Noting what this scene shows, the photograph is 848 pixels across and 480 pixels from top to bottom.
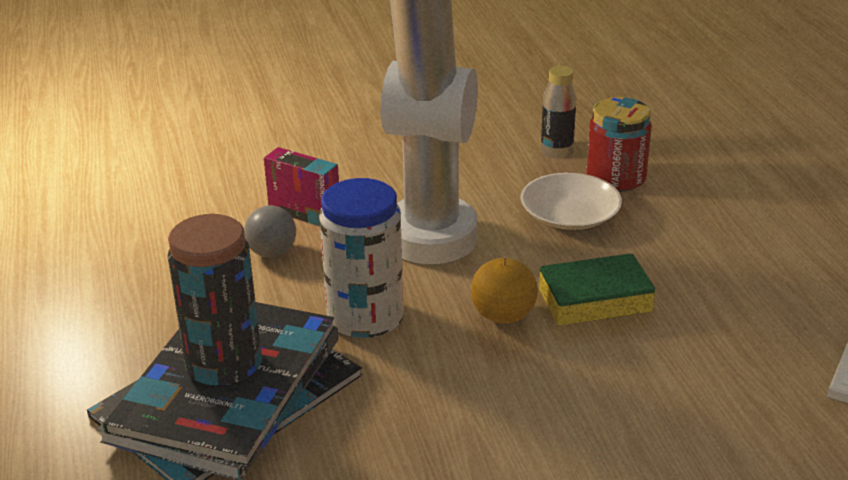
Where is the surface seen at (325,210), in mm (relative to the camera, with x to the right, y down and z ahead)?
(-97, -29, 1185)

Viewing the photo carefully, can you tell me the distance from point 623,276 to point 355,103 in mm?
562

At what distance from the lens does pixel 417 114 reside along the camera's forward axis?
126.9cm

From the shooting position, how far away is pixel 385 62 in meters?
1.803

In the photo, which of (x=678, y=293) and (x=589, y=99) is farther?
(x=589, y=99)

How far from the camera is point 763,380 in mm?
1188

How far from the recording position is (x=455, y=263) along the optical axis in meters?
1.364

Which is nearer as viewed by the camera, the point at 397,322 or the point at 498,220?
the point at 397,322

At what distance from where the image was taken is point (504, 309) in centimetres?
123.5

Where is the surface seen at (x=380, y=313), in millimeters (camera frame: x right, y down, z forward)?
(-44, 75, 1232)

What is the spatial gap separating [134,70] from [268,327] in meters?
0.730

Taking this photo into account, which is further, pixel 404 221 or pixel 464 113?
pixel 404 221

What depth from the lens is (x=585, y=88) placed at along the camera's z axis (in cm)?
172.1

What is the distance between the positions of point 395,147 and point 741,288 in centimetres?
50.2

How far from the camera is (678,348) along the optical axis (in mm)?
1232

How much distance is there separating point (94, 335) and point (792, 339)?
72.5cm

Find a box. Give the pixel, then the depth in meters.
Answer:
(298,183), 1.413 meters

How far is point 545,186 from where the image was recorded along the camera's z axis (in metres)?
1.472
